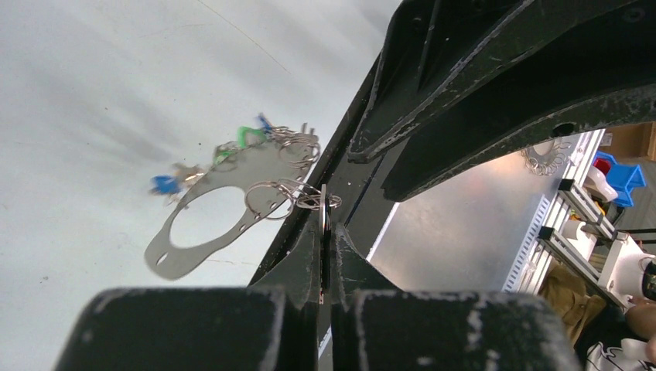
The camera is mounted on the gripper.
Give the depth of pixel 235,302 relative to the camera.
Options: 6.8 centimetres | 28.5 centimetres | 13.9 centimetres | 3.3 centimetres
3.3 centimetres
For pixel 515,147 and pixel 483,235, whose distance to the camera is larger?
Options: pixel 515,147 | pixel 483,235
pixel 483,235
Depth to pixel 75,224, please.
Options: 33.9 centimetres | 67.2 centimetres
33.9 centimetres
